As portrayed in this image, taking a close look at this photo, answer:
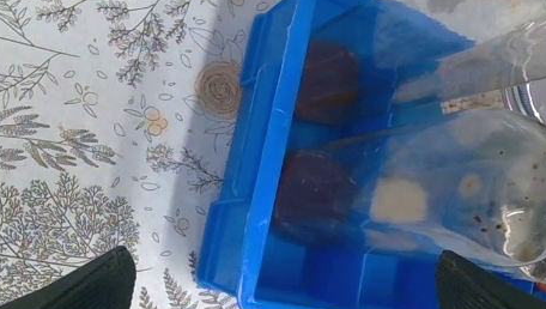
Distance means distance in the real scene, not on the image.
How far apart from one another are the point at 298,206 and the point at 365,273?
4.83 inches

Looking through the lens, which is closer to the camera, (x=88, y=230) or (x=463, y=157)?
(x=463, y=157)

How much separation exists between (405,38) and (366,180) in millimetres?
77

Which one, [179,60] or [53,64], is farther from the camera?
[179,60]

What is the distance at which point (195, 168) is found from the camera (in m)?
0.338

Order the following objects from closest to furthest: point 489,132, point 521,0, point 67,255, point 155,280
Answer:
point 489,132 < point 521,0 < point 67,255 < point 155,280

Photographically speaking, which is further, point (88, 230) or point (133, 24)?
point (133, 24)

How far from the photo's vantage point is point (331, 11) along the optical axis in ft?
1.021

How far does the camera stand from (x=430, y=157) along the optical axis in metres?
0.206

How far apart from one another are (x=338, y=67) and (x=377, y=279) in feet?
0.570

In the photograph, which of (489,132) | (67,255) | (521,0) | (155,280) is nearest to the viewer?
(489,132)

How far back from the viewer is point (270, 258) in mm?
351

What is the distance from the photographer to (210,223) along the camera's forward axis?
330 millimetres

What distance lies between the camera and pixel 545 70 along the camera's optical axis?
214 mm

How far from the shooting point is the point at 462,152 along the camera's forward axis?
0.629 ft

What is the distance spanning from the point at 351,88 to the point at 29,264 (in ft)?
0.699

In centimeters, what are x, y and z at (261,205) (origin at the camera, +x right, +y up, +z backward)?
(-0.6, -2.7, -26.5)

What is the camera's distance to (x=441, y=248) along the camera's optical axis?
21.5 cm

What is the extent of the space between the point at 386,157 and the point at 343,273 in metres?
0.121

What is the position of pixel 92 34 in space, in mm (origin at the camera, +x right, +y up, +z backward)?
(-107, 71, -317)

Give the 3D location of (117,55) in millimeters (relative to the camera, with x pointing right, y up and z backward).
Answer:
(-94, 60, -322)

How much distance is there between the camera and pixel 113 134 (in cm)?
31.6

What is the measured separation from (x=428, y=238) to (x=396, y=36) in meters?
0.111
